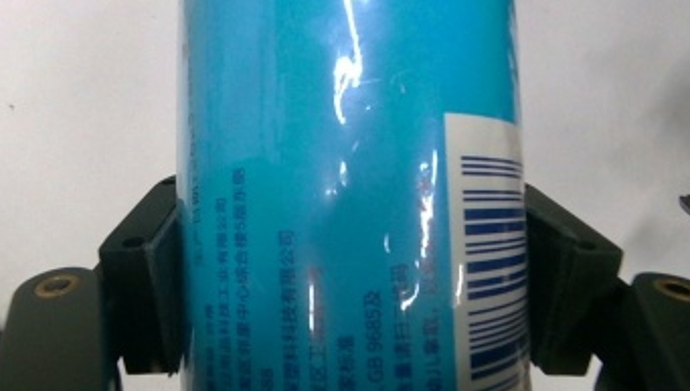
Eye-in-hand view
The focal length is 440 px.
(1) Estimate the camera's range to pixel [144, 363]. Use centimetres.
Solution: 7.9 centimetres
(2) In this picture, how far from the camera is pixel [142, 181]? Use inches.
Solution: 9.1 inches
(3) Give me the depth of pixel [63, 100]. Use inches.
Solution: 9.0 inches
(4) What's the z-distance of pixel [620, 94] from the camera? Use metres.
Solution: 0.273 metres
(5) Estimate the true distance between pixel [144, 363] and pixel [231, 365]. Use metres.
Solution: 0.025 metres
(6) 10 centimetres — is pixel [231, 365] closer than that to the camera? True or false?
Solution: true
